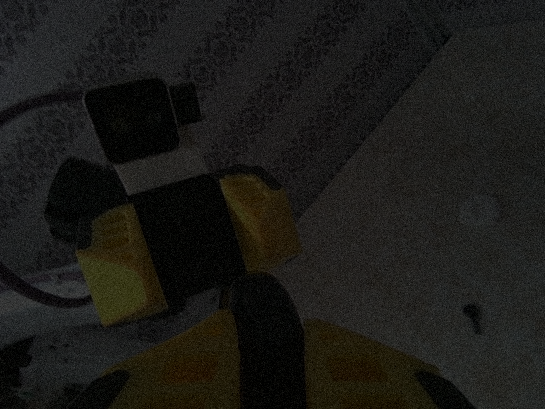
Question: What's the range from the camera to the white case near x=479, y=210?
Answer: 16.8 in.

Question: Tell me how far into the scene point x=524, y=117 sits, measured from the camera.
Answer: 18.7 in.

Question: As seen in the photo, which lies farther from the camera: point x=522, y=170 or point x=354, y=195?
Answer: Point x=354, y=195.

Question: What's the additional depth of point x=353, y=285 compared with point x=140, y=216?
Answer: 13.5 in.

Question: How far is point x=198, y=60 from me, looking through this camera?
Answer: 24.6 in.

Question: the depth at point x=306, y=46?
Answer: 26.9 in.

